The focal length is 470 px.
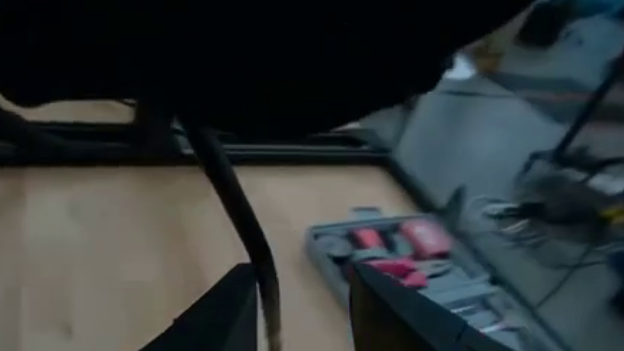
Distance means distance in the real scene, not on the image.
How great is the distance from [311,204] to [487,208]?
6.485 feet

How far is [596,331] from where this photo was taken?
1894 mm

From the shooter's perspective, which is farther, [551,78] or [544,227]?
[551,78]

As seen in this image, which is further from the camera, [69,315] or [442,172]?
[442,172]

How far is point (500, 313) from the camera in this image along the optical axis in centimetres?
52.8

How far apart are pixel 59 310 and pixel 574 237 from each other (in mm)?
2566

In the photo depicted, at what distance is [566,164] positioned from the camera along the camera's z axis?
2.843m

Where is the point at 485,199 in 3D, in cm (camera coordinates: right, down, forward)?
(88.5, 13.0, 249.2)

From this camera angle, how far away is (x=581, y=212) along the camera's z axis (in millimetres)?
2583

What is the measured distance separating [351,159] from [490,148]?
256.6 centimetres

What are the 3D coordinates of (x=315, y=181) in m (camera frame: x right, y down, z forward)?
(0.003, 0.009, 0.671)

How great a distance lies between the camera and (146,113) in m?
0.570

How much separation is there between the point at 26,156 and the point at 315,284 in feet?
1.198

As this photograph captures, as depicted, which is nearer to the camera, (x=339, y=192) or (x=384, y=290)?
(x=384, y=290)

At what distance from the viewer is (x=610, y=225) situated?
243.8 cm

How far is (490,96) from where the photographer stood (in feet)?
12.785

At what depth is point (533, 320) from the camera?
529 millimetres
